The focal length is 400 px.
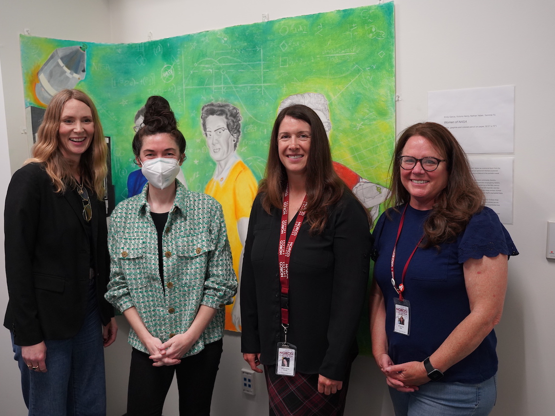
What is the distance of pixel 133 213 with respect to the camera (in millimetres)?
1791

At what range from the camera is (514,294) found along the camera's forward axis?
1.86 meters

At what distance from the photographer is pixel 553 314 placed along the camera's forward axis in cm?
181

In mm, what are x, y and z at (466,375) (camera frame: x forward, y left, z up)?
(1471, -686, -607)

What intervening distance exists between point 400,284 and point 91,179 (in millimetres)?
1526

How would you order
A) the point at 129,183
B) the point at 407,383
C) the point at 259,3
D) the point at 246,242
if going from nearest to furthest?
1. the point at 407,383
2. the point at 246,242
3. the point at 259,3
4. the point at 129,183

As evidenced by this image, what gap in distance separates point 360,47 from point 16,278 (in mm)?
1882

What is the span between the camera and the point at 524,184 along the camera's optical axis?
1807mm

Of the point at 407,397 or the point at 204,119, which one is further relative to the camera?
the point at 204,119

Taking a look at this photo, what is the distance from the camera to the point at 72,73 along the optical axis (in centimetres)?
248

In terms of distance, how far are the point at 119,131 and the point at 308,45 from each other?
4.48ft

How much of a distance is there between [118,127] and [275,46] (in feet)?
3.89

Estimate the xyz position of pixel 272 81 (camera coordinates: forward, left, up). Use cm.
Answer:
(219, 3, 69)

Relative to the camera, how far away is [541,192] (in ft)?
5.85

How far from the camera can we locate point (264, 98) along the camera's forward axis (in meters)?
2.23

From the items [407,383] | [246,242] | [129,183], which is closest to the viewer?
[407,383]

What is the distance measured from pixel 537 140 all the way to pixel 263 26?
145 centimetres

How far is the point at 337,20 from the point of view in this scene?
79.4 inches

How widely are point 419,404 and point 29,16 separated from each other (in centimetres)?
281

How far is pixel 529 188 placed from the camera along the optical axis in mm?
1799

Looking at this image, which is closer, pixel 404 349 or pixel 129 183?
pixel 404 349

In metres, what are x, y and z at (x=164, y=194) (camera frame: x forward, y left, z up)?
(1.83, 0.52, 0.06)

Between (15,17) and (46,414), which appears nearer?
(46,414)
